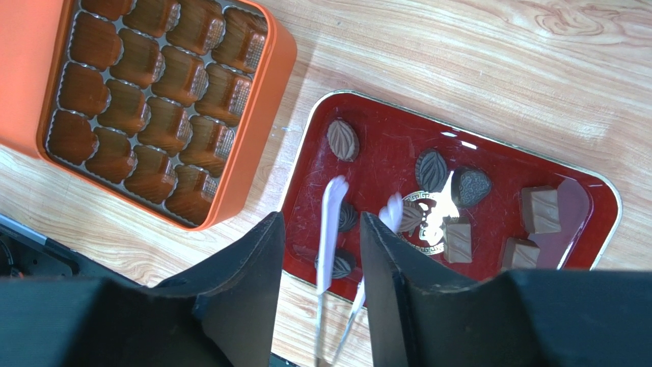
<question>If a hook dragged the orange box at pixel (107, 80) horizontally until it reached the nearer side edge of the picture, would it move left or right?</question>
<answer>Left.</answer>
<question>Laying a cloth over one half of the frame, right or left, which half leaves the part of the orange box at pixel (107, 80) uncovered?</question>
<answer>Right.</answer>
